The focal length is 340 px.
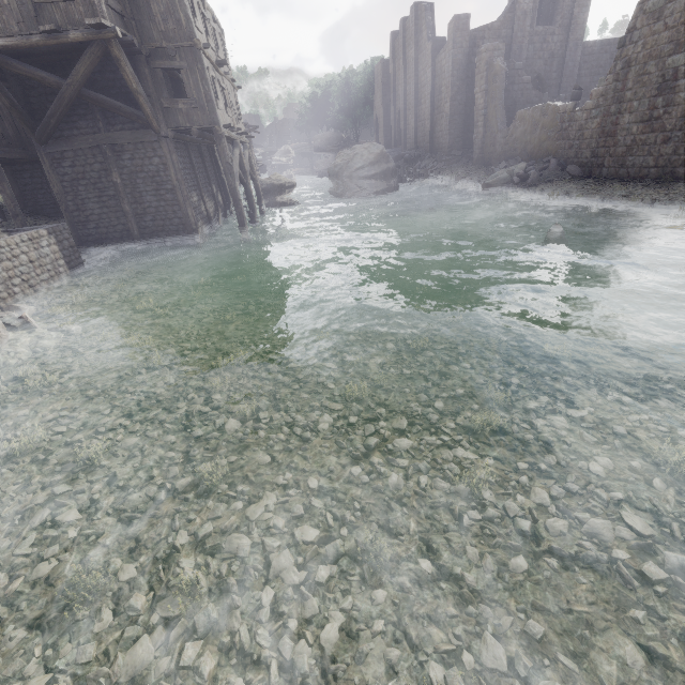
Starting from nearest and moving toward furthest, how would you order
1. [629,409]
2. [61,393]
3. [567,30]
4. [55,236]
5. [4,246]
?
1. [629,409]
2. [61,393]
3. [4,246]
4. [55,236]
5. [567,30]

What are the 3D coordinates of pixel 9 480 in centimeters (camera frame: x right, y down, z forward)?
(-422, 174, 434)

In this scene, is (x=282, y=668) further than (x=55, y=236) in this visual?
No

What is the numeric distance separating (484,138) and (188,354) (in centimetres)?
2726

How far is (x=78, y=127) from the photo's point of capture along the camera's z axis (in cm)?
1394

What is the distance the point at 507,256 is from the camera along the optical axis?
36.6ft

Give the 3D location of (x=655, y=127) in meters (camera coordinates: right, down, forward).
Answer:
(12.63, -8.66, 13.82)

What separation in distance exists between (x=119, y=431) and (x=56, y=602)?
223cm

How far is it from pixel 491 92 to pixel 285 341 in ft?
86.1

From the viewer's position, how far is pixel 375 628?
2.77 metres

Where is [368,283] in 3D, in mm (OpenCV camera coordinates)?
(779, -1764, 10172)

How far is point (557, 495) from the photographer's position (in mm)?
3693

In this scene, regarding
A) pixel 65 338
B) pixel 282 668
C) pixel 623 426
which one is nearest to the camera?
pixel 282 668

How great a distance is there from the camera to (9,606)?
309cm

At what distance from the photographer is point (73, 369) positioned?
261 inches

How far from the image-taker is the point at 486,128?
24750mm

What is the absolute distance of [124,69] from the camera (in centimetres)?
1209

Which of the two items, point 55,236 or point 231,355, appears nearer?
point 231,355

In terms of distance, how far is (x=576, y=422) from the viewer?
463 cm

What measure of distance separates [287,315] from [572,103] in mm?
19396

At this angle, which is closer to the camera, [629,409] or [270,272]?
[629,409]

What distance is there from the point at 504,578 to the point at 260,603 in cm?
217

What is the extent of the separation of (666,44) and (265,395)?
64.4ft
